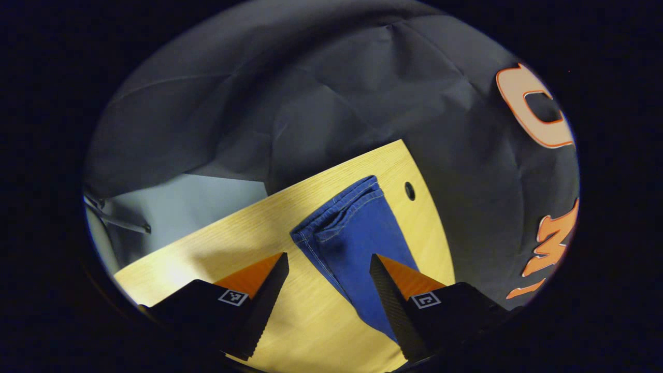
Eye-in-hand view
the point at [332, 223] distance from lens ... 196 mm
the point at [354, 114] ↔ the point at [370, 237] distance ... 371 mm
farther object (the point at [415, 197] | the point at [363, 241]) ... the point at [415, 197]
nearest pick (the point at [312, 259], the point at [354, 114]) ... the point at [312, 259]
d_depth(the point at [370, 237], the point at [277, 233]) ... 67 mm
the point at [332, 223] to the point at [363, 241] straight line ... 60 mm
